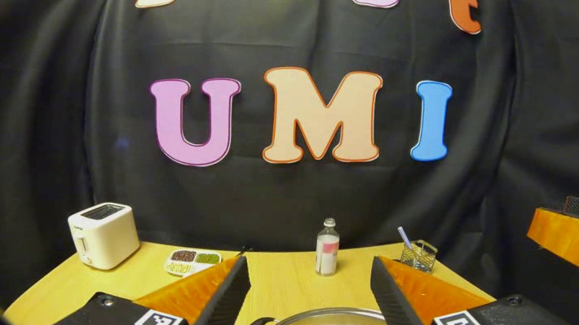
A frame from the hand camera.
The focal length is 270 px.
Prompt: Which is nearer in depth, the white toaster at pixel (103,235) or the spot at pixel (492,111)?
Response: the white toaster at pixel (103,235)

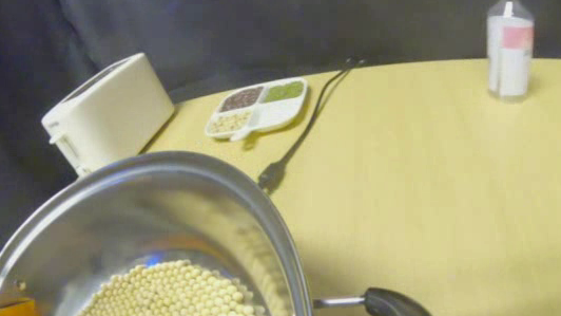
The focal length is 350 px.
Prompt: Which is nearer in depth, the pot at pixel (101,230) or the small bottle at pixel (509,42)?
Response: the pot

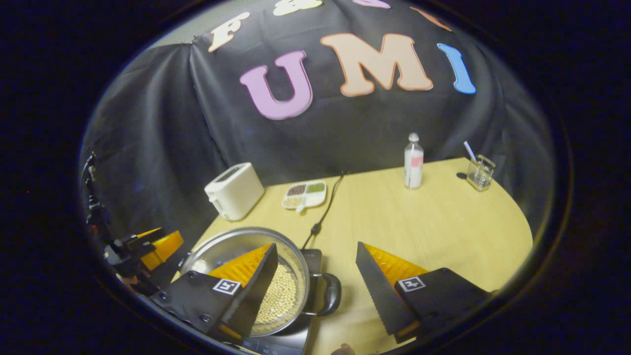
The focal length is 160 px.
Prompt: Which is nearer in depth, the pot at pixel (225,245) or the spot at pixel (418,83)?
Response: the pot at pixel (225,245)

